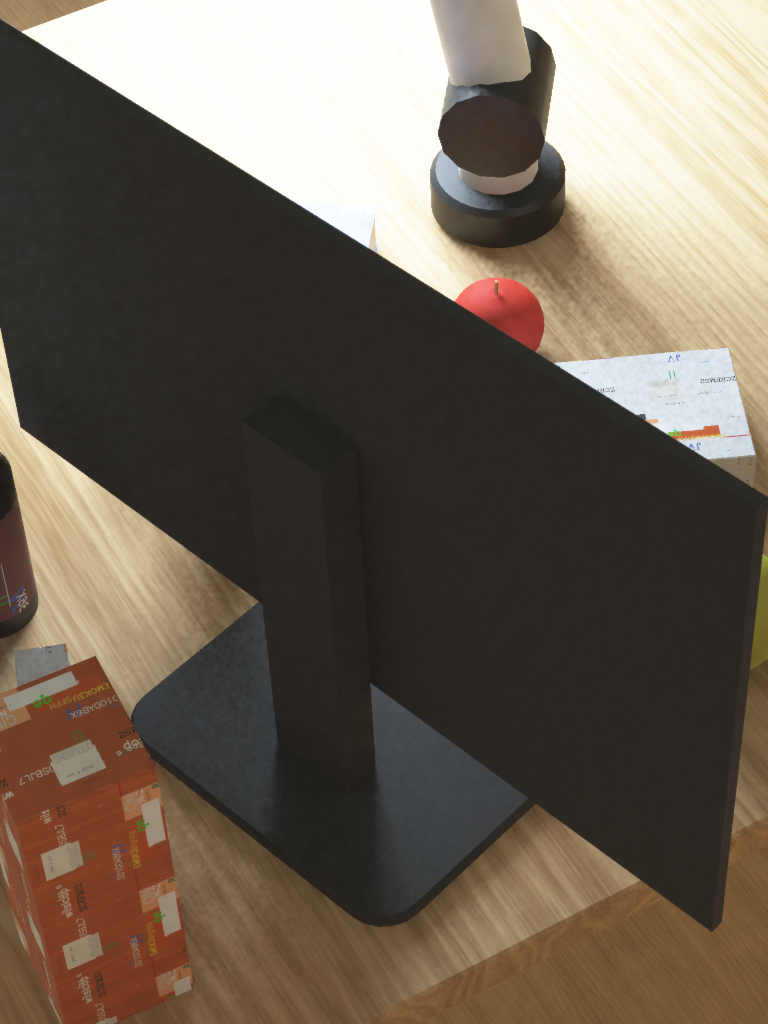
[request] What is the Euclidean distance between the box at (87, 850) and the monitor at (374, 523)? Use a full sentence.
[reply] As the crow flies, the box at (87, 850) to the monitor at (374, 523) is 0.7 ft.
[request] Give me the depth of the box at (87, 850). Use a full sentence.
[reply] Along the camera's viewing axis, the box at (87, 850) is 4.3 ft out.
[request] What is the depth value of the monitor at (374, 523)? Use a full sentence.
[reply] The z-distance from the camera to the monitor at (374, 523) is 4.4 ft.
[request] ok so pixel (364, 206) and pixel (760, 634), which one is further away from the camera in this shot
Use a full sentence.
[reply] When pixel (364, 206) and pixel (760, 634) are compared by camera distance, the farther is pixel (364, 206).
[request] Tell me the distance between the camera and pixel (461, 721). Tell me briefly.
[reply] Pixel (461, 721) is at a depth of 4.6 ft.
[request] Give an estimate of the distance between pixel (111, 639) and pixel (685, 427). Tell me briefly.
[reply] Going straight from pixel (111, 639) to pixel (685, 427) covers 1.2 ft.
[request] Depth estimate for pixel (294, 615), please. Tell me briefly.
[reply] The camera depth at pixel (294, 615) is 4.7 ft.
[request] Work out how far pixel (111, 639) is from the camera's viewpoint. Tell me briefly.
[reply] From the lens, pixel (111, 639) is about 5.3 ft away.
